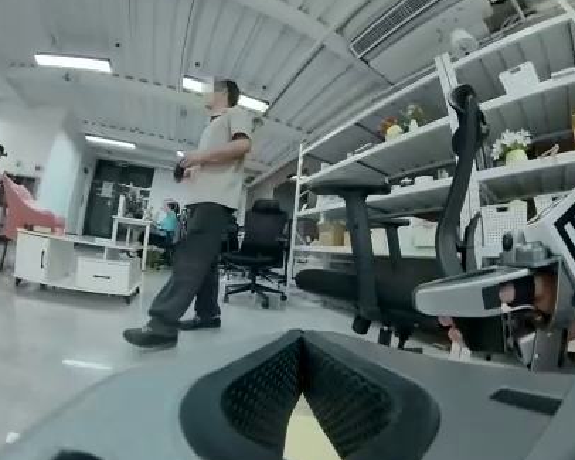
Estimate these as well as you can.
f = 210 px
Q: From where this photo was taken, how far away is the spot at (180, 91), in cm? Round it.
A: about 291 cm
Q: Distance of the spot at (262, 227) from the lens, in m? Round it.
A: about 2.48 m
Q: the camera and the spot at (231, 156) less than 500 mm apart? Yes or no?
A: no
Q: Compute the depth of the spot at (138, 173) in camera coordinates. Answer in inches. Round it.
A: about 193 in
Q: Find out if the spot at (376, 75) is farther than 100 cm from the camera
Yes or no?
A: yes
